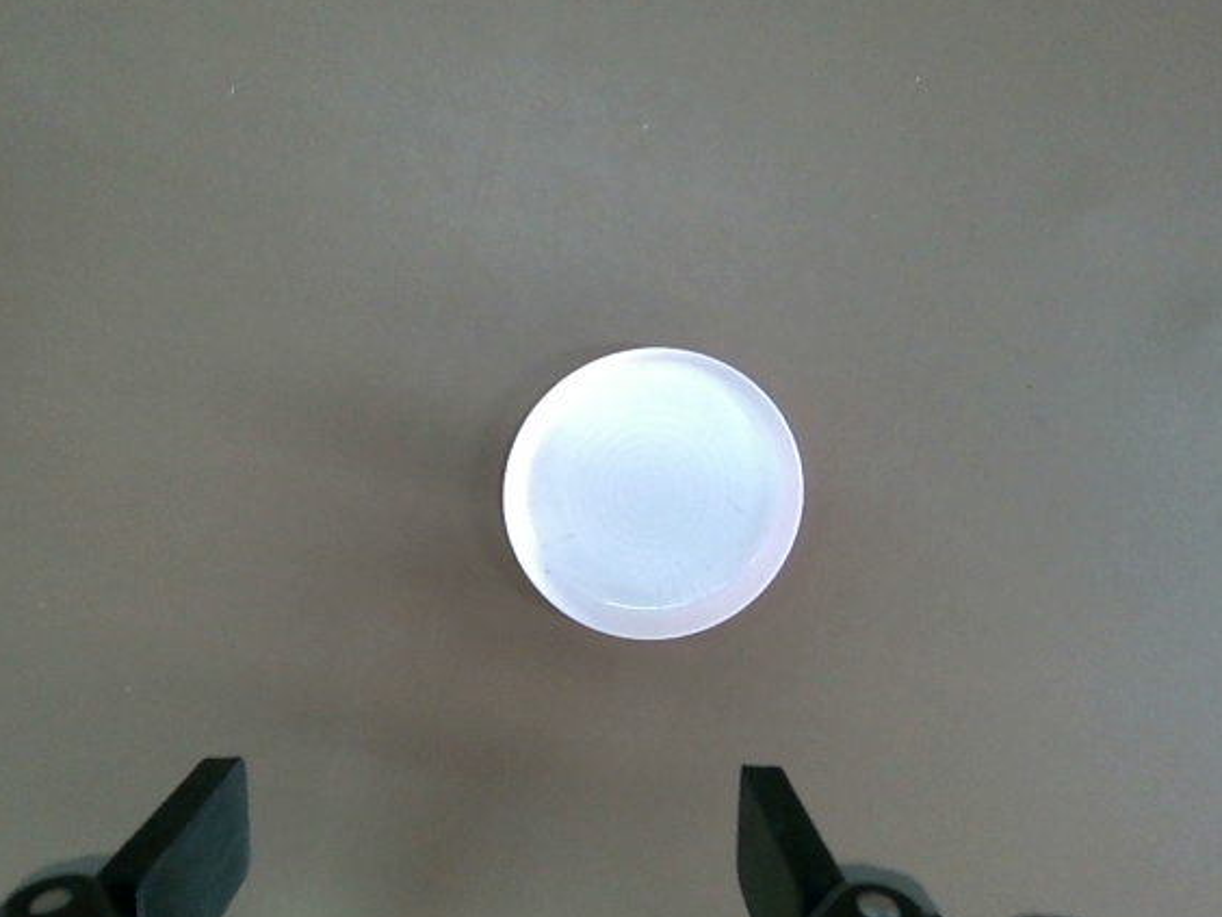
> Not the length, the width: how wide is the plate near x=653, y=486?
18.5 cm
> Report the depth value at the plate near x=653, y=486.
53.3 cm
